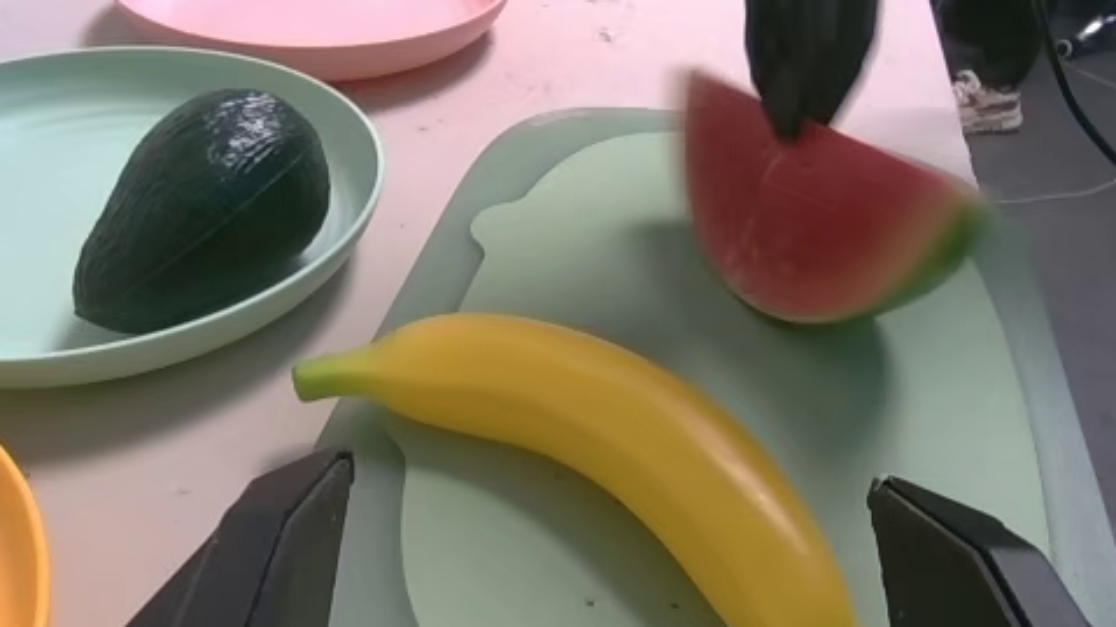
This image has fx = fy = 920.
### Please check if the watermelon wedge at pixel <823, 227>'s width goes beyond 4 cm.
yes

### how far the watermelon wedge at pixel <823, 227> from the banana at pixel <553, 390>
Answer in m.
0.099 m or so.

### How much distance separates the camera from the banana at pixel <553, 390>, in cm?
The camera is 24.8 cm from the banana at pixel <553, 390>.

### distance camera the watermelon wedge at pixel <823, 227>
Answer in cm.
I'd say 27.3 cm.

